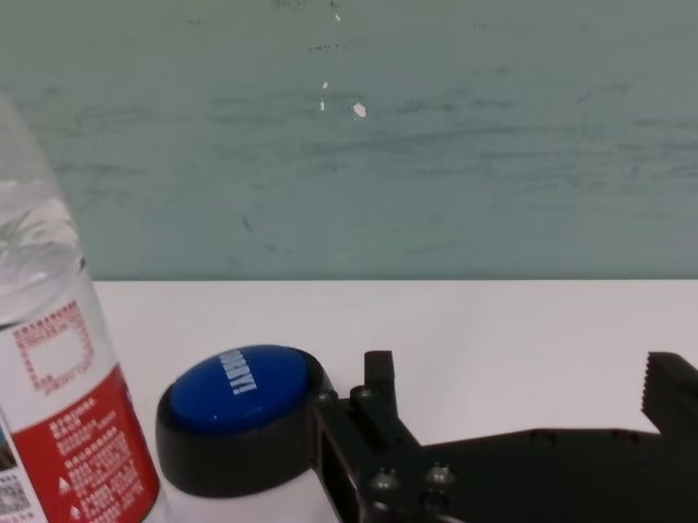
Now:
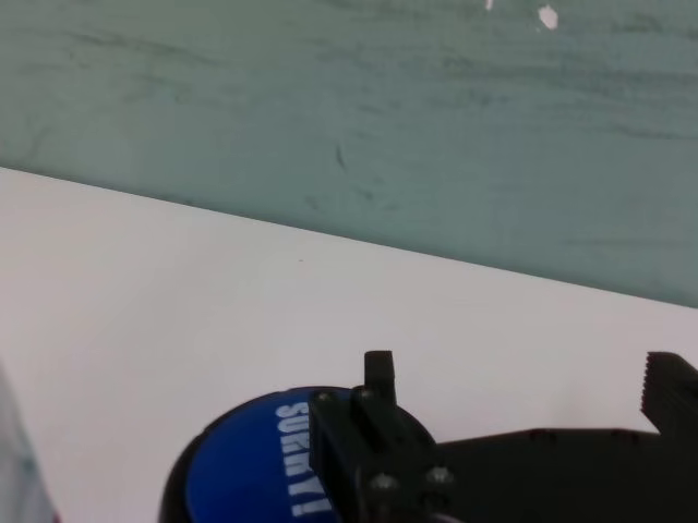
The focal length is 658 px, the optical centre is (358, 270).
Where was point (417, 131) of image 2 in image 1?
[295, 195]
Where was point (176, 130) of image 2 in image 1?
[120, 226]
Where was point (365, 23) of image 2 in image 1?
[247, 129]
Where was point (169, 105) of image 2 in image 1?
[113, 208]
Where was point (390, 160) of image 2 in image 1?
[281, 219]
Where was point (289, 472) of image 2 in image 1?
[228, 378]
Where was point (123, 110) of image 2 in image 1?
[77, 218]
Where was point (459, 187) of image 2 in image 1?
[331, 229]
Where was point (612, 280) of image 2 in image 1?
[441, 273]
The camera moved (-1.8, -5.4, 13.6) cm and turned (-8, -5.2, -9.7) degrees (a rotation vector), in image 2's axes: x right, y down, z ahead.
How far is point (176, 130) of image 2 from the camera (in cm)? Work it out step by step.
In image 1: (120, 226)
Lens distortion: small
Without the rotation = (120, 226) rotated by (8, 5.2, 9.7) degrees = (199, 100)
Parallax in y = 100 - 130 = -30 px
Pixels from centre = 100 - 270 = -170 px
Depth = (focal length * move down - pixels from centre * move ahead) / parallax = (658 * (-5.4) - (-170) * 13.6) / (-30) = (-3553.2 - (-2312)) / (-30) = -1241.2 / (-30) = 41.4 cm
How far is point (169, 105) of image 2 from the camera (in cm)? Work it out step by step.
In image 1: (113, 208)
Lens distortion: small
Without the rotation = (113, 208) rotated by (8, 5.2, 9.7) degrees = (195, 81)
Parallax in x = 195 - 169 = 26 px
Pixels from centre = 195 - 358 = -163 px
Depth = (focal length * move right - pixels from centre * move ahead) / parallax = (658 * (-1.8) - (-163) * 13.6) / 26 = (-1184.4 - (-2216.8)) / 26 = 1032.4 / 26 = 39.7 cm
